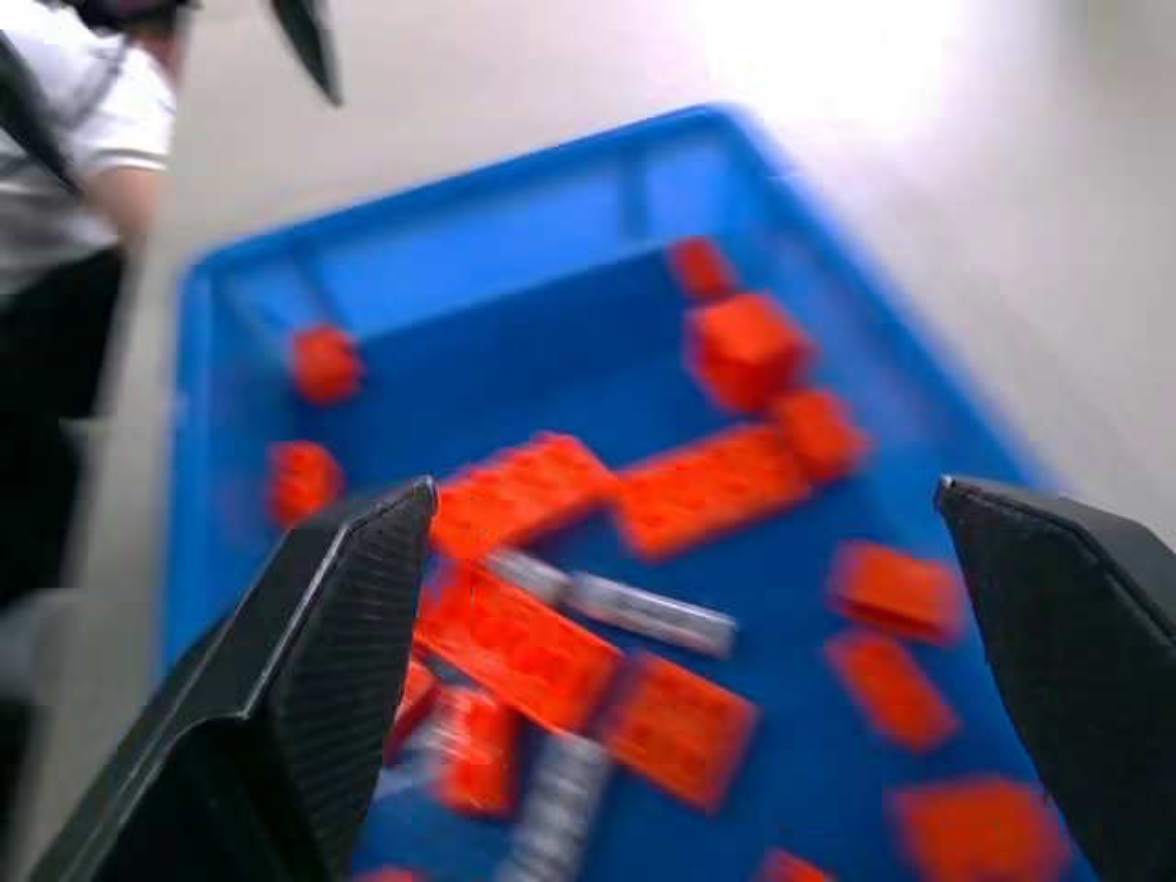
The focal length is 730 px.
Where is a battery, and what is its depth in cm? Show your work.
Position in the image: (701, 629)
Endpoints: (572, 591), (732, 638)
Apparent size = √((732 - 572)² + (638 - 591)²) = 167 px
True size ≈ 5.1 cm
Depth = focal length × true size / apparent size = 730 × 5.1 / 167 = 22.3 cm
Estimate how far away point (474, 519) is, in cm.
24.2
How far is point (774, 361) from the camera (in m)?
0.247
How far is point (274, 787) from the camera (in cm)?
6.0
